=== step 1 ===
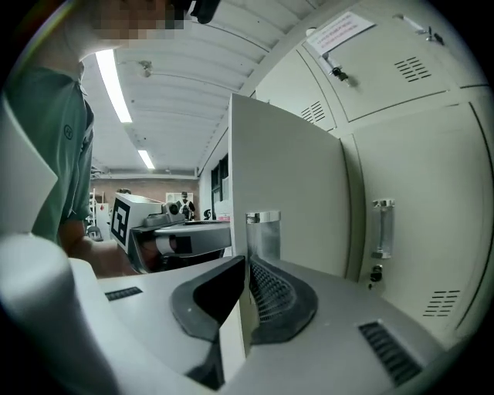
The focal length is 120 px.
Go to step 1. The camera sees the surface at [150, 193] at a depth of 11.4 feet.
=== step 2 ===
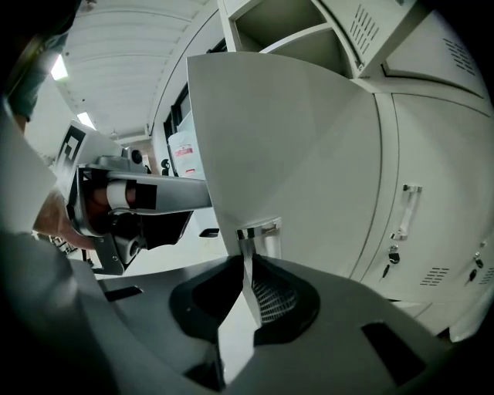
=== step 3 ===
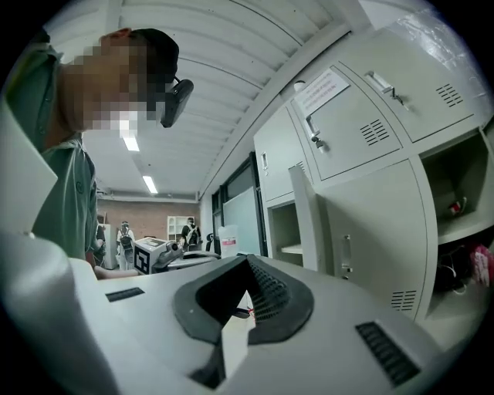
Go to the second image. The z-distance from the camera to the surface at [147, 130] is 9.1 feet.
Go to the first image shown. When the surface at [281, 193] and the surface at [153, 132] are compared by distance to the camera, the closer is the surface at [281, 193].
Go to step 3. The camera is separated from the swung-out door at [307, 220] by 0.5 feet.
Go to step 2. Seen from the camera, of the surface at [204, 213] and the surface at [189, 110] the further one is the surface at [189, 110].
